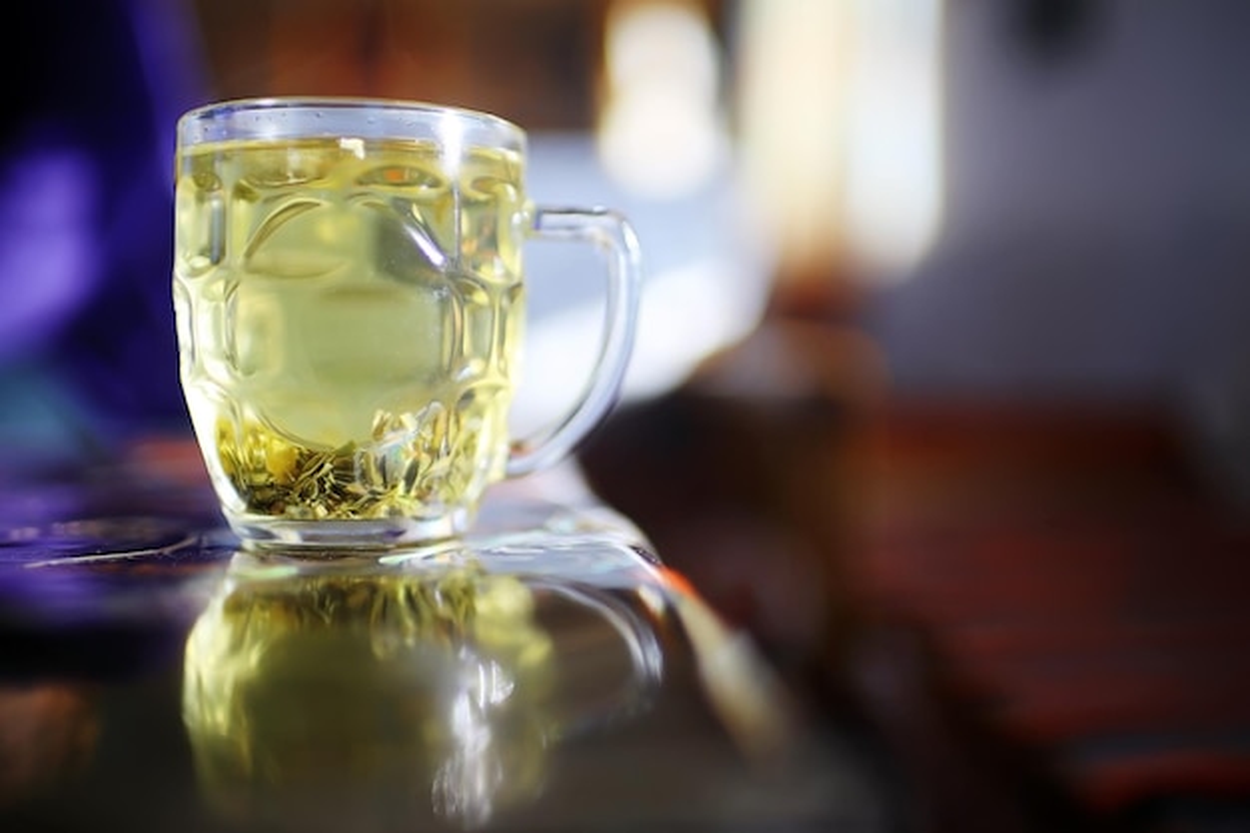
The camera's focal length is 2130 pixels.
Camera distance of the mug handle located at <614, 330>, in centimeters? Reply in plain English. The mug handle located at <614, 330> sits 54.6 cm from the camera.
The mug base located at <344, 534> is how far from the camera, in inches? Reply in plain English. Along the camera's viewing axis, the mug base located at <344, 534> is 19.3 in out.
